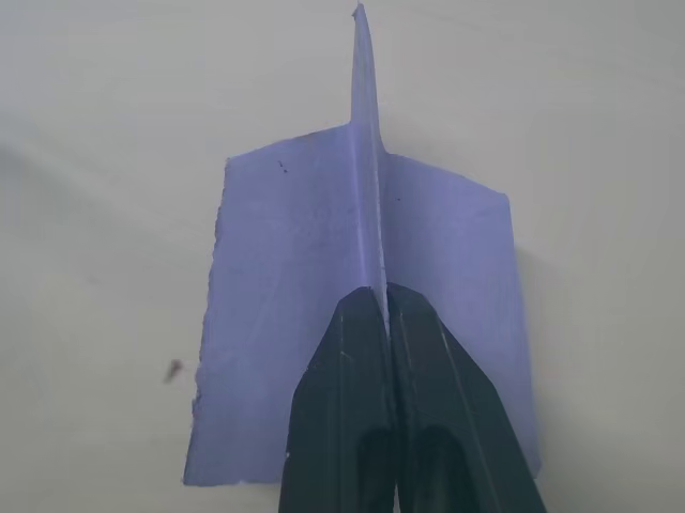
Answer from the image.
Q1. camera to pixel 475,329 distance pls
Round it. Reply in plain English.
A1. Estimated at 4 inches.

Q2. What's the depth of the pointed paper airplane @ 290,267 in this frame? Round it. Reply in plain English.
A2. Maybe 5 inches.

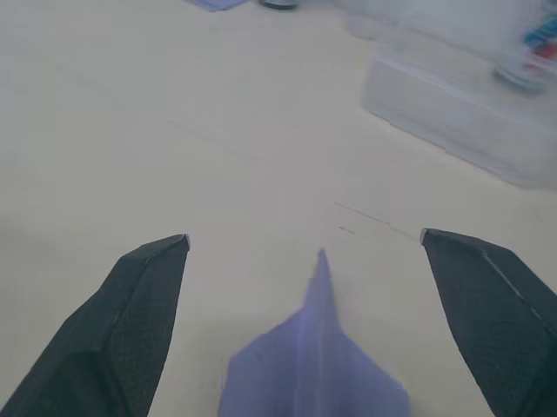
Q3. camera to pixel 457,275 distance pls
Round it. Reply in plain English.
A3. Estimated at 3 inches.

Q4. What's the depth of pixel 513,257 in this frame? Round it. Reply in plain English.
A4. Maybe 3 inches.

